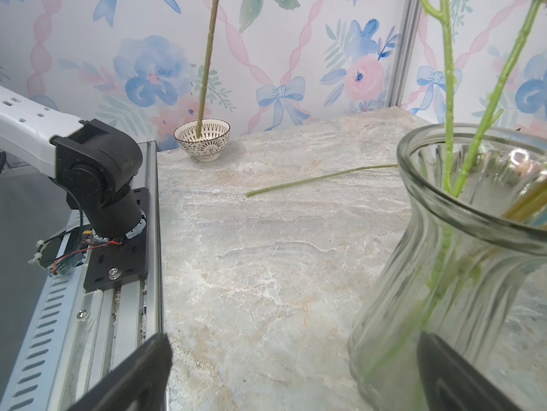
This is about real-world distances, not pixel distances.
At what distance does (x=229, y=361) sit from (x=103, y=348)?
0.446ft

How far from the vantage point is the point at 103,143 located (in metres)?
0.32

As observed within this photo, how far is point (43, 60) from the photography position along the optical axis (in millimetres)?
537

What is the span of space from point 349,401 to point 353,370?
0.081 feet

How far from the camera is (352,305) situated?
306 mm

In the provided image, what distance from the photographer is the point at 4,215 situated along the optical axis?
478 millimetres

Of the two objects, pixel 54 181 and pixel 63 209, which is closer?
pixel 54 181

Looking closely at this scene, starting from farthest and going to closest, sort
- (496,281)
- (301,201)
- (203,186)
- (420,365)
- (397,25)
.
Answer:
(397,25)
(203,186)
(301,201)
(496,281)
(420,365)

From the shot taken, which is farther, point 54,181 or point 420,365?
point 54,181

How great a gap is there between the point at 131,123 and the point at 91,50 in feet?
0.48

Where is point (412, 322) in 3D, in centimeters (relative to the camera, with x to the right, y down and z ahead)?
(9.1, 7.2, 16.7)

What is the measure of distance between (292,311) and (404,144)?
227 mm

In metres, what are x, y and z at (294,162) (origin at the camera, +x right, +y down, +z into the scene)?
(0.046, -0.087, 0.564)

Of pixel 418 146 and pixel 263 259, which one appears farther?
pixel 263 259

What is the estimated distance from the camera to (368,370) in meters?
0.21

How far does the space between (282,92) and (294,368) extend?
622 mm

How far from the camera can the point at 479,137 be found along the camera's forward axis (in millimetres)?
142

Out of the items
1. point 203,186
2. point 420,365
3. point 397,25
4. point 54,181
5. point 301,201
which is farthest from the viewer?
point 397,25

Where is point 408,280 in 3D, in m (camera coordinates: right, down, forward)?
(0.086, 0.044, 0.161)

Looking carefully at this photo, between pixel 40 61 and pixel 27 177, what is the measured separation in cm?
21.3

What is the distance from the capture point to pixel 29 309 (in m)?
0.34

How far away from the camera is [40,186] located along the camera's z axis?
540 mm

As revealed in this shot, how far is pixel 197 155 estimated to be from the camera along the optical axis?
54.7 centimetres
